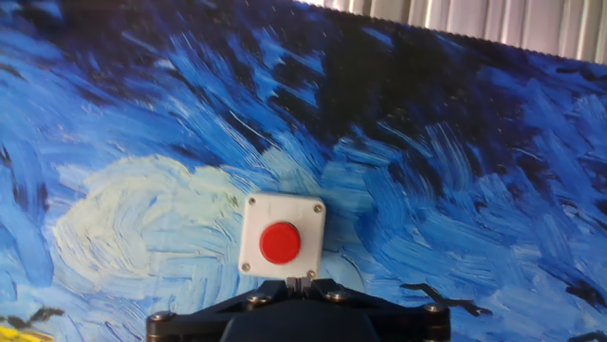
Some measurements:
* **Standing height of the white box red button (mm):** 93
